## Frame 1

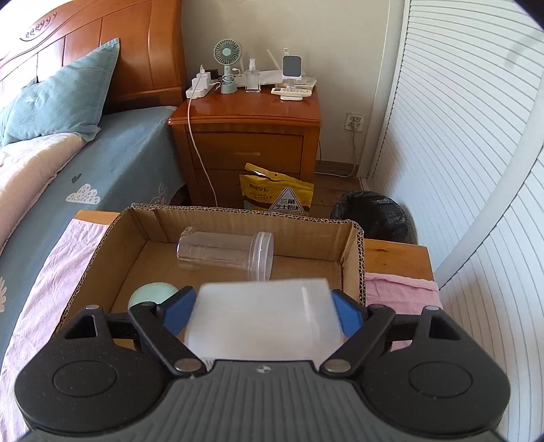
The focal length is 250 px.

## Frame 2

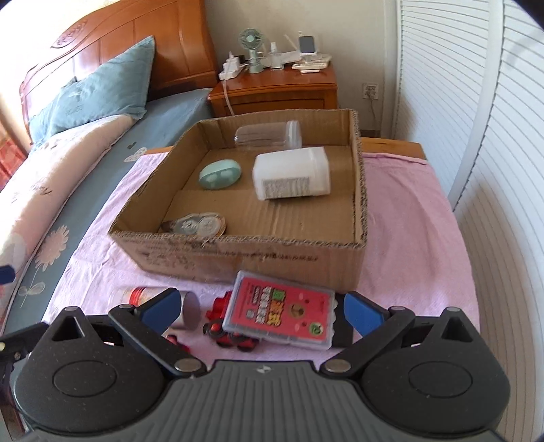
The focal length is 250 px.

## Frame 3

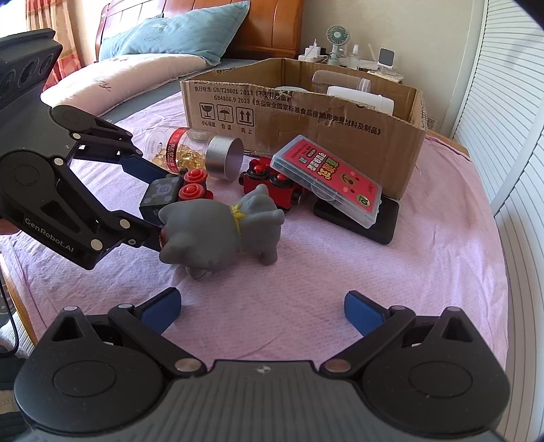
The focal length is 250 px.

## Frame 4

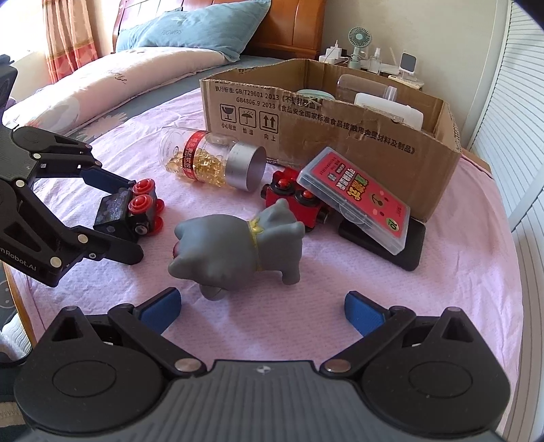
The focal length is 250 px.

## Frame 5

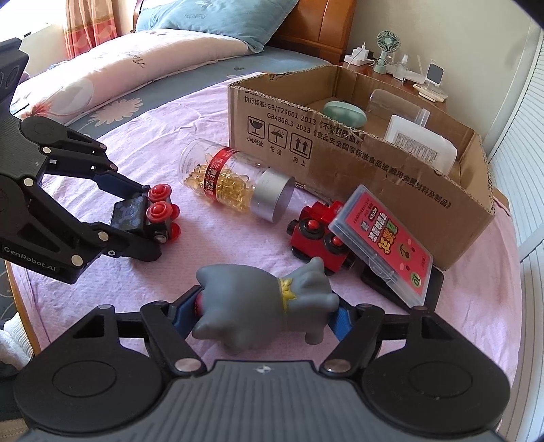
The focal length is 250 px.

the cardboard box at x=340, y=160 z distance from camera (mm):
187
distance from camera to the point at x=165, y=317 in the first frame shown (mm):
97
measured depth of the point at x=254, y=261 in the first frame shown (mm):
227
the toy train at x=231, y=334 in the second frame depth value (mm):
198
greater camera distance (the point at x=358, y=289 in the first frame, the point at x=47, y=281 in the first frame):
point at x=47, y=281 in the first frame
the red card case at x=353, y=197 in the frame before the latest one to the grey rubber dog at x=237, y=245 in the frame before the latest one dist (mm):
90
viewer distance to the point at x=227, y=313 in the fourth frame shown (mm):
146
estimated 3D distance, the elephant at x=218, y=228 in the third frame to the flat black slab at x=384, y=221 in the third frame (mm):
134
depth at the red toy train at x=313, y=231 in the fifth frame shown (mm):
169
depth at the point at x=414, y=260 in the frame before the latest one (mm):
164
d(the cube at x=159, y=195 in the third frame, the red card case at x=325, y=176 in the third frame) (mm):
121
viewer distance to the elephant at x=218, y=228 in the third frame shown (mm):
141
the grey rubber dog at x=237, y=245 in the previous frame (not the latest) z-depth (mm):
123
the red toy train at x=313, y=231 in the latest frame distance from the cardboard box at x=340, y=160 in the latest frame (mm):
65
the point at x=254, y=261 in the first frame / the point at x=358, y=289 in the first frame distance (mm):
94
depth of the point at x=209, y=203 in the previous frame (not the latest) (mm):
209
